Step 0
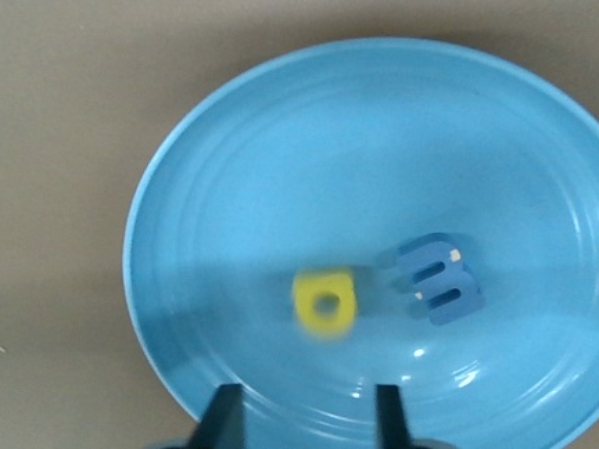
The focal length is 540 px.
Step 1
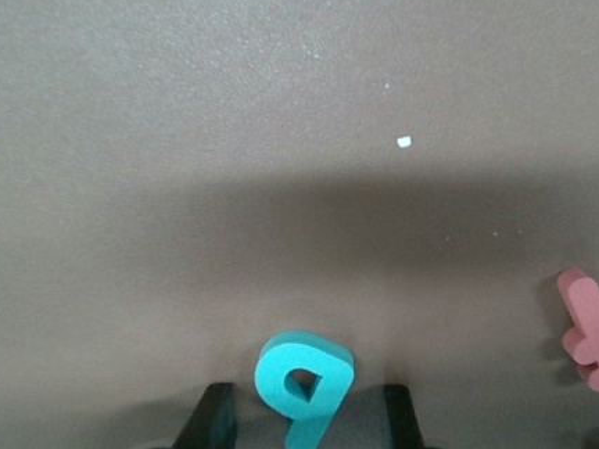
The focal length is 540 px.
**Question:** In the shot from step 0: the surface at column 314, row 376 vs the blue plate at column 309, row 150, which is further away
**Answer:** surface at column 314, row 376

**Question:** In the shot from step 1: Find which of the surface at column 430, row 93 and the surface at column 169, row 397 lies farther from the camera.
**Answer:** surface at column 169, row 397

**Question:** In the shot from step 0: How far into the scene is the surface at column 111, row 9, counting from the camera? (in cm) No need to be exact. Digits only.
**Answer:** 19

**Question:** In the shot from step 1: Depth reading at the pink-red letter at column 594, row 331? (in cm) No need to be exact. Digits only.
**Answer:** 14

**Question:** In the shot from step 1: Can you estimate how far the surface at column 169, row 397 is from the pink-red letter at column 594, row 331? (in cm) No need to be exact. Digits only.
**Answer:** 12

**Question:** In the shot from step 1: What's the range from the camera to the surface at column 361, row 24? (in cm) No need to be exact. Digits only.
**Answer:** 13

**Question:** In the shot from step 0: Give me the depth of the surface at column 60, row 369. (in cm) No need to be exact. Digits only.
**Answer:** 27

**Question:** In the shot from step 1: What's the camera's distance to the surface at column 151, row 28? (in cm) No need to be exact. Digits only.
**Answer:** 14

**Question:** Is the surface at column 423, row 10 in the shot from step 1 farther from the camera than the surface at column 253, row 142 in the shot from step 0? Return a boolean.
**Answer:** false

